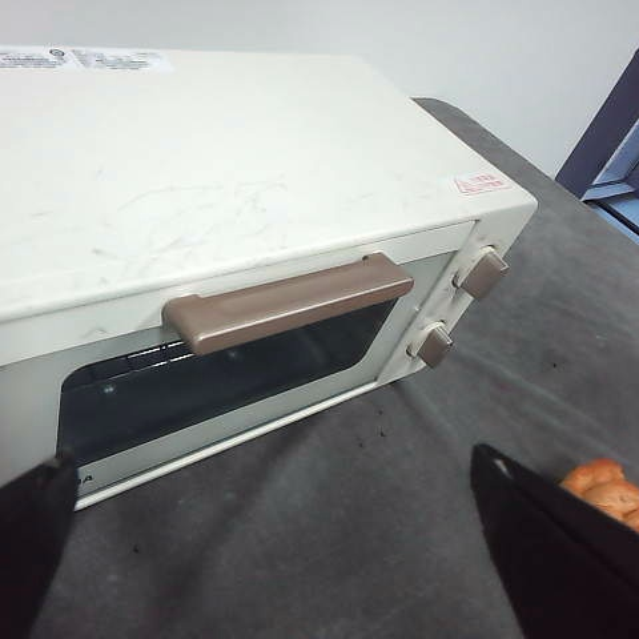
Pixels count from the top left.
Compute the distance along the gripper's forward axis from the finger tips to the bread seen at (619, 497). Answer in cm. Digits only.
26.7

How far sideways must you move the gripper to be aligned with the bread seen at (619, 497) (cm)?
25.0 right

vertical offset, wrist-cam image, gripper line to the bread seen at (619, 497)
Answer in cm.
20.7 down

